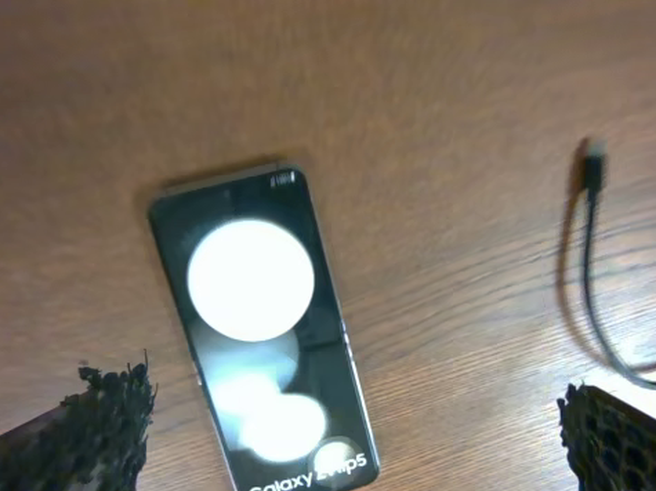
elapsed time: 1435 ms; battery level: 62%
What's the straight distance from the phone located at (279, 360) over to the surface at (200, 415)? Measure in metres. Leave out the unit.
0.047
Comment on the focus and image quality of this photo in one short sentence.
The image is somewhat soft and blurry, with a bright glare at the lower right.
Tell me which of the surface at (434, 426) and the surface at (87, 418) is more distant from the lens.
surface at (434, 426)
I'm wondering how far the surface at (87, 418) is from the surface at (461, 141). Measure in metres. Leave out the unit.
0.191
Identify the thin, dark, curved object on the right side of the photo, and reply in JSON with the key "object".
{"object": "cable"}
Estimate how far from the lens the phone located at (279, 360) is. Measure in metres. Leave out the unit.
0.217
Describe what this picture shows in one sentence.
A black phone and a dark cable lie on a brown wooden surface, with dark, rough-textured gripper tips visible at the lower left and right edges.
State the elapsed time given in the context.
The elapsed time is 1435 ms.
